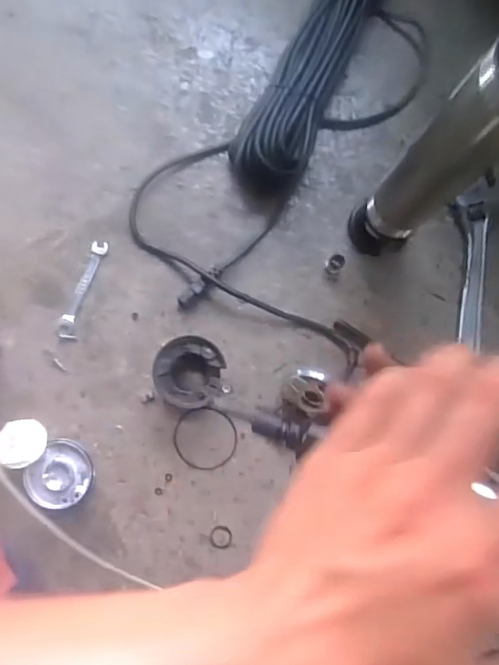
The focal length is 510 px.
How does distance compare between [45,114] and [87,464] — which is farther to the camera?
[45,114]

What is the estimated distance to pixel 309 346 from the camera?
0.615m

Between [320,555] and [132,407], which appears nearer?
[320,555]

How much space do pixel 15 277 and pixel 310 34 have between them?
1.494 ft

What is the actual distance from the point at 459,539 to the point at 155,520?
45.9 centimetres

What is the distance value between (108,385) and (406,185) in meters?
0.382

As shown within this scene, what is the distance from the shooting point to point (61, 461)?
54.7 centimetres

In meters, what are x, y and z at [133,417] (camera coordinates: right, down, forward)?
(-0.135, 0.099, 0.579)

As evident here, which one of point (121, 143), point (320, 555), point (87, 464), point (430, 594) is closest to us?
point (430, 594)

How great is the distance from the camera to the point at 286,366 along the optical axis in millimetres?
608

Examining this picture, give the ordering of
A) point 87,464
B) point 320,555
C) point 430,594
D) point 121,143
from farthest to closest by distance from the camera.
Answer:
point 121,143 → point 87,464 → point 320,555 → point 430,594

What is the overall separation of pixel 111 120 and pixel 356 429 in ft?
1.889

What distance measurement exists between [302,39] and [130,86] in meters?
0.216

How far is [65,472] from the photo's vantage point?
546 millimetres

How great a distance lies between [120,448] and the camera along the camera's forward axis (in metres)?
0.570

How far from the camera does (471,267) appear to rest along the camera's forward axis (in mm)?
656

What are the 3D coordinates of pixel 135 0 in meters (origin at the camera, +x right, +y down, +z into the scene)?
(-0.147, -0.425, 0.672)

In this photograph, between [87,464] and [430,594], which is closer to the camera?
[430,594]

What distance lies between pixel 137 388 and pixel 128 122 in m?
0.330

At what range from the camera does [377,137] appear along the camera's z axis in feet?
2.239

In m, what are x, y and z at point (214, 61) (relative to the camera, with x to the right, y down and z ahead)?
(-0.047, -0.346, 0.673)

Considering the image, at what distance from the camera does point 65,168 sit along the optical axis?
2.048ft

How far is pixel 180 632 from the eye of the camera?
0.554 feet
